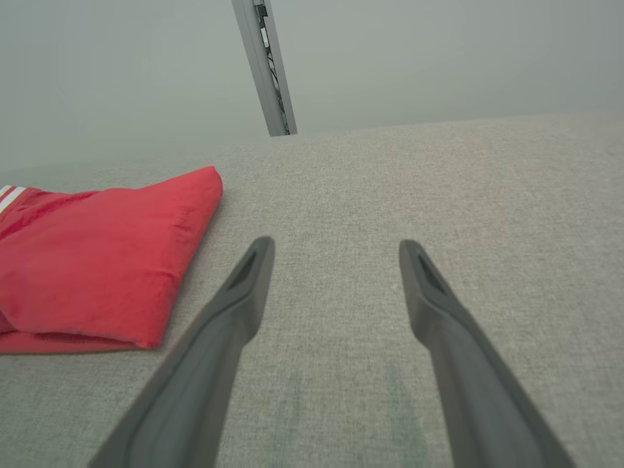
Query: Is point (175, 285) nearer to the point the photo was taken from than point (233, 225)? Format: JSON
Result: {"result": true}
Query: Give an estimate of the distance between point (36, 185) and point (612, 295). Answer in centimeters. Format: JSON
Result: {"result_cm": 58.6}
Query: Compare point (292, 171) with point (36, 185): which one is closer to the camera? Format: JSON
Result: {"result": "point (292, 171)"}
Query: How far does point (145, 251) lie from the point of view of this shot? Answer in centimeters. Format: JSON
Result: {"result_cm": 20.0}
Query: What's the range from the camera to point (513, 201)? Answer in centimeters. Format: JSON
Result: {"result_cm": 21.6}
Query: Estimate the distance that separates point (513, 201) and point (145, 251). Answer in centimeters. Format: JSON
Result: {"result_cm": 25.0}
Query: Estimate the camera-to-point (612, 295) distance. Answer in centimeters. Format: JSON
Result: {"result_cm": 15.0}
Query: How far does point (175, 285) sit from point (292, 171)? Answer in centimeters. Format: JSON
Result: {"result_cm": 15.6}
